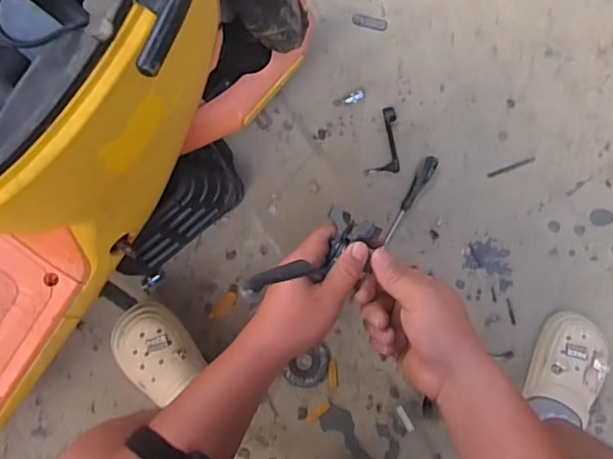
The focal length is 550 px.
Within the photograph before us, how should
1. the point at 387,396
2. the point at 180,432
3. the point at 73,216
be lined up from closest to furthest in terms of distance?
the point at 180,432 → the point at 73,216 → the point at 387,396

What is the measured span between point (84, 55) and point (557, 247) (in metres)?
0.848

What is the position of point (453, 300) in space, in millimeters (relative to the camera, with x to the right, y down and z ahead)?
(121, 58, 445)

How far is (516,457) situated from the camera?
402mm

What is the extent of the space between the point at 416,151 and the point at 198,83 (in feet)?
1.663

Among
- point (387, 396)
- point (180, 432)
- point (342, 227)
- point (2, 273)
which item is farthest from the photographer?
point (387, 396)

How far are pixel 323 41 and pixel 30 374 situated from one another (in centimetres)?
77.8

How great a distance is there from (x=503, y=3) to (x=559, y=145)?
30.5 cm

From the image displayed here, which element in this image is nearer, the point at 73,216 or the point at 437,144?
the point at 73,216

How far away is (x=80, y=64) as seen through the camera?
0.451 metres

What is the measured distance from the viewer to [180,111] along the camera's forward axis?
653 mm

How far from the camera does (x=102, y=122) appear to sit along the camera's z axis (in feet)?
1.659

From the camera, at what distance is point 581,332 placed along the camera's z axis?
89.8cm

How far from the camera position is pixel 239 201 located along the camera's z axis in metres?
1.026

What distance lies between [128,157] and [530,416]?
47.4 centimetres

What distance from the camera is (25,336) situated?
2.561ft

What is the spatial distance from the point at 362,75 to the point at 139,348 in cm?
65.0

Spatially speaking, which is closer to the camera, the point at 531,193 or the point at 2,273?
the point at 2,273

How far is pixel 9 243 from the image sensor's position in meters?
0.772

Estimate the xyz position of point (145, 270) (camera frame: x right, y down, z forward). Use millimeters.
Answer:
(-286, 73, 984)

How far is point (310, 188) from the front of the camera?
1052mm

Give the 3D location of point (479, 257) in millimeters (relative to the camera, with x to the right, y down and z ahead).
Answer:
(319, 51, 993)

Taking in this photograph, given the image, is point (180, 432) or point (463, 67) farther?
point (463, 67)
